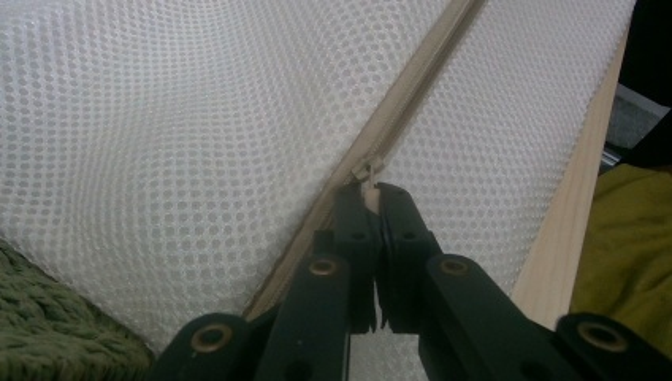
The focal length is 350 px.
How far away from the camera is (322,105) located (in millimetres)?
128

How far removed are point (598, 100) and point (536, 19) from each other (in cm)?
11.5

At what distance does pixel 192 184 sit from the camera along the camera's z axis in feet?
0.39

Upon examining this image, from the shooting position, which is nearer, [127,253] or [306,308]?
[306,308]

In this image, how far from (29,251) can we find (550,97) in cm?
22.8

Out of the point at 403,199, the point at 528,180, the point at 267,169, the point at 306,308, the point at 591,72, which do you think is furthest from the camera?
the point at 591,72

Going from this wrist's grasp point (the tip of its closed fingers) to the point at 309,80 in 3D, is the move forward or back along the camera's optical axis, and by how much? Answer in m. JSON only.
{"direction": "forward", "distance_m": 0.028}

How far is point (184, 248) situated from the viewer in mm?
107

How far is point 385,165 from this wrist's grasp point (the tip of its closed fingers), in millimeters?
18

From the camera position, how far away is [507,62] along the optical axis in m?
0.17

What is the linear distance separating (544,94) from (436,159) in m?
0.09

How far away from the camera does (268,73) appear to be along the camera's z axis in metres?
0.16

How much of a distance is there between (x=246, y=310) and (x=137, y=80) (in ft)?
0.44

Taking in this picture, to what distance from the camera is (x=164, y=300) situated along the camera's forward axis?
4.01 inches

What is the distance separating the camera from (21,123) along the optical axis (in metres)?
0.14

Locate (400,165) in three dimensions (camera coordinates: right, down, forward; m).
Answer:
(0.022, -0.009, 0.120)

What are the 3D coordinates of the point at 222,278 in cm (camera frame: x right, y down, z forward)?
(-3.4, 2.6, 10.2)

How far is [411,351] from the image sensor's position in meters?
0.10

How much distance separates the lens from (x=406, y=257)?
0.251 ft

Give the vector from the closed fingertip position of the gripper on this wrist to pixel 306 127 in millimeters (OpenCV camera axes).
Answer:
(-20, -31, 13)

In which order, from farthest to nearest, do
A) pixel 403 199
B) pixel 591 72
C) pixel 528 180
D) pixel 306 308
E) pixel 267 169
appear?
pixel 591 72 → pixel 528 180 → pixel 267 169 → pixel 403 199 → pixel 306 308

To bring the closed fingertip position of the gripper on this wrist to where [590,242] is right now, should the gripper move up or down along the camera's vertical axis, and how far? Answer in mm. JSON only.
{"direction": "down", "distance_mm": 31}

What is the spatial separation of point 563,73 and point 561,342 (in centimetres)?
16.9

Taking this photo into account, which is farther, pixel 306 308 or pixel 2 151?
pixel 2 151

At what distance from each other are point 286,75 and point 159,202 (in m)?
0.08

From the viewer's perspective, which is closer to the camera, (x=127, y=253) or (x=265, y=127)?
(x=127, y=253)

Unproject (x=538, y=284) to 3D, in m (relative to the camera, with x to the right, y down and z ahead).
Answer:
(0.103, 0.048, 0.174)
